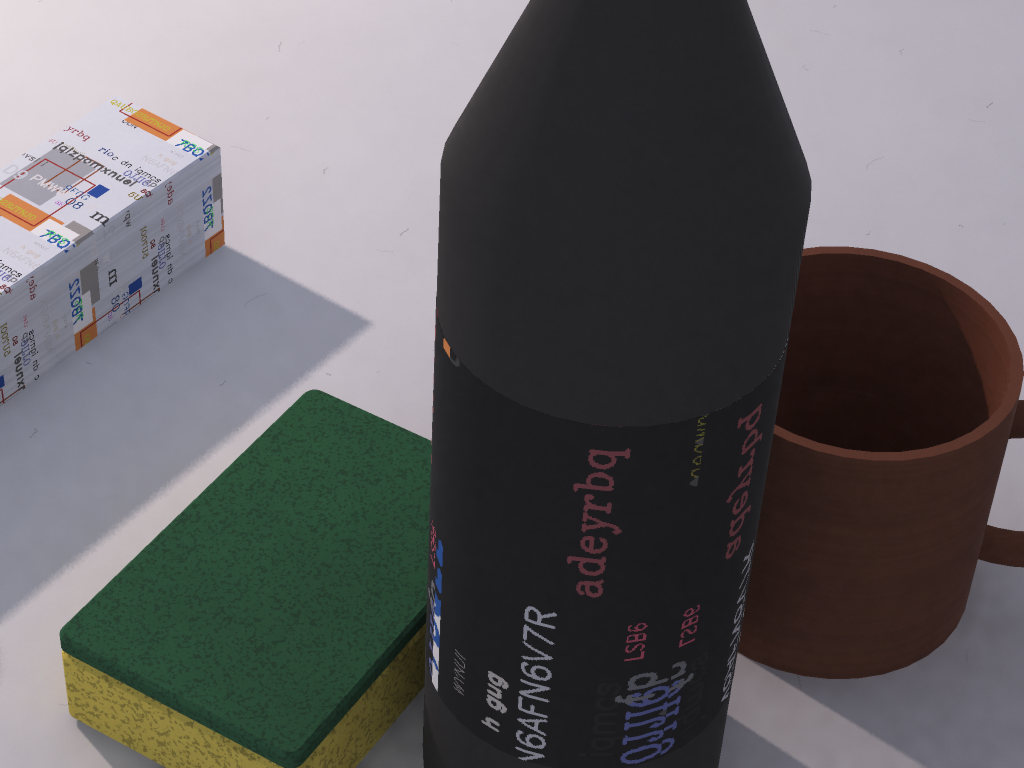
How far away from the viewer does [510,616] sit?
52.2cm

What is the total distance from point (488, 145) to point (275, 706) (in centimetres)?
17.5

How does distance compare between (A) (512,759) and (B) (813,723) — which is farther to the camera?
(B) (813,723)

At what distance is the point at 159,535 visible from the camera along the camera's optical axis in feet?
2.008

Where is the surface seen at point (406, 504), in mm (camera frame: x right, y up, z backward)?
(-28, -32, -625)

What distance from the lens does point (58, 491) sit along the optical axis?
2.190ft

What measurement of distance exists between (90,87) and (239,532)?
0.842 ft

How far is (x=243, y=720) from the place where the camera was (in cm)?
56.7

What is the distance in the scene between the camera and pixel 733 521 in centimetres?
51.3

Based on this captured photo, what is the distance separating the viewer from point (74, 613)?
0.633m

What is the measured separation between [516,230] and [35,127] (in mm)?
380

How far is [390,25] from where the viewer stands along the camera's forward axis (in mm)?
852

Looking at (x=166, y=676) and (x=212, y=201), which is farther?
(x=212, y=201)

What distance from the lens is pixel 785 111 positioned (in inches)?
18.49

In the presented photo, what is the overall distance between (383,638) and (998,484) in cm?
20.3

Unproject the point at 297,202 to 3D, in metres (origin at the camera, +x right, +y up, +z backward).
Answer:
(-0.070, 0.060, -0.772)

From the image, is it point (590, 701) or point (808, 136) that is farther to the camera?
point (808, 136)
